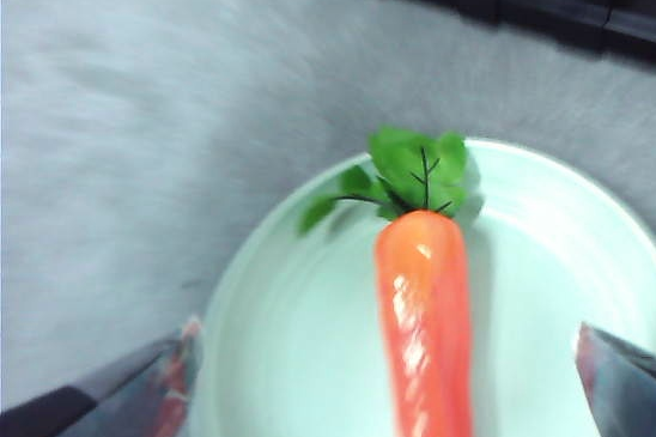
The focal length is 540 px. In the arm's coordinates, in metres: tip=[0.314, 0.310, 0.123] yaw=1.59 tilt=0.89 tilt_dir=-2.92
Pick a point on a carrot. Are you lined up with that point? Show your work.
Carrot: pixel (425, 331)
Spot straight below the gripper: (441, 402)
Offset right in the picture ≈ -0.004 m
Offset up in the picture ≈ 0.026 m
Picture right, in the arm's axes = (cos(yaw), sin(yaw)) = (cos(1.59), sin(1.59)) = (-0.019, 1.000)
Picture up, in the arm's axes = (-sin(yaw), cos(yaw)) = (-1.000, -0.019)
Move = offset right × picture right + offset up × picture up = -0.004 × (-0.019, 1.000) + 0.026 × (-1.000, -0.019) = (-0.026, -0.004) m
Goal = tip + move = (0.314, 0.310) + (-0.026, -0.004) = (0.288, 0.306) m
Distance to move = √((-0.026)² + (-0.004)²) = 0.026 m
Lined up (within 0.02 m)? 0.026 ≥ 0.02, so no
